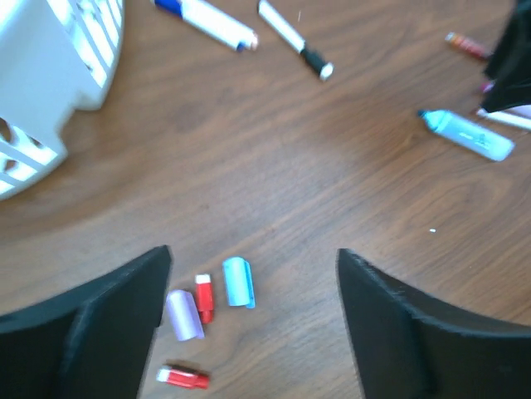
from the fingertips, is the blue pen cap at pixel [236, 268] under 23 cm away
yes
Tell me if the red pen at pixel [203, 286] is further right than the fingers.
no
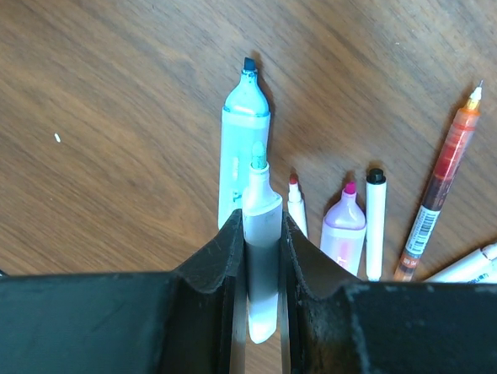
from the fingertips, is the white pen at pixel [376, 181] under 4.9 cm away
no
